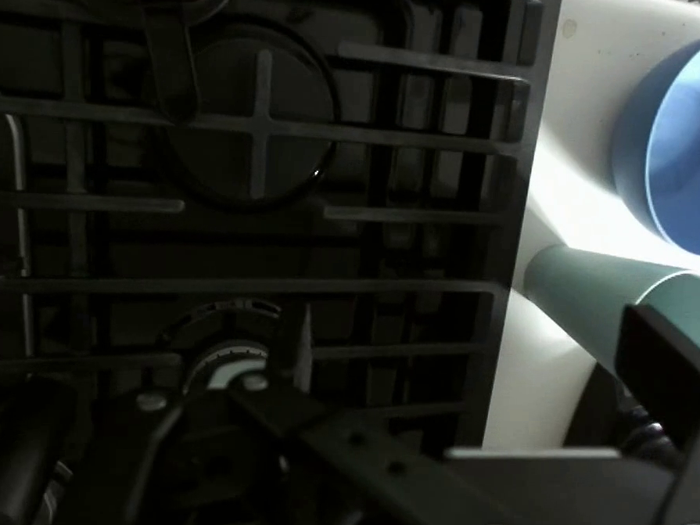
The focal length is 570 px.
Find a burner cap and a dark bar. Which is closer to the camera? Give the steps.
Burner cap: pixel (240, 171), depth ≈ 39.2 cm
Dark bar: pixel (351, 50), depth ≈ 35.3 cm
Compare the depths: 35.3 < 39.2
Answer: dark bar
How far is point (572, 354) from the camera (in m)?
0.52
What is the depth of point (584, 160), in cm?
47.3
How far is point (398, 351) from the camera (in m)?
0.44
